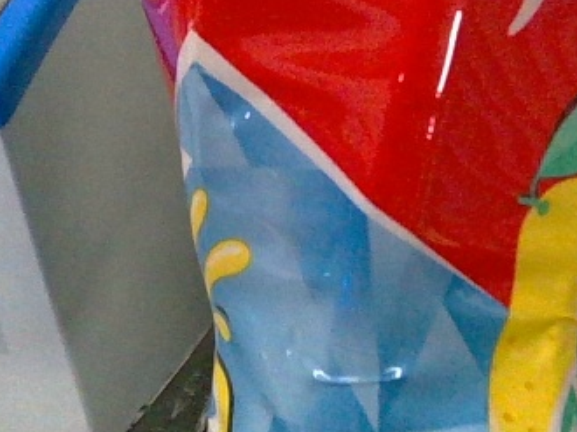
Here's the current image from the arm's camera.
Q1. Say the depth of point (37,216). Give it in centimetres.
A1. Depth: 38.0 cm.

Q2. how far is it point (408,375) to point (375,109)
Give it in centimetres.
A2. About 2.4 cm apart.

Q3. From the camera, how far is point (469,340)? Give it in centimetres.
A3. That's 6.2 cm.

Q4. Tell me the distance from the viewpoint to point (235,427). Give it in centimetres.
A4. I'd say 7.0 cm.

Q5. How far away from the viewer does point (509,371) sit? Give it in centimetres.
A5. About 6.3 cm from the camera.

